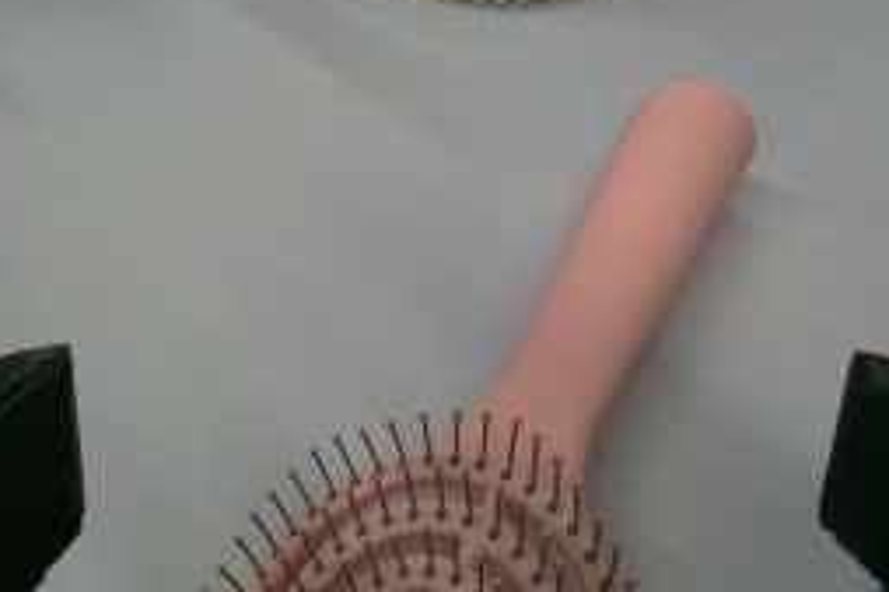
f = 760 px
The width of the handle at pixel [638, 250] is 2.4 centimeters.
The pink hairbrush at pixel [509, 537] lies at a distance from the handle at pixel [638, 250] of about 6.4 centimeters.
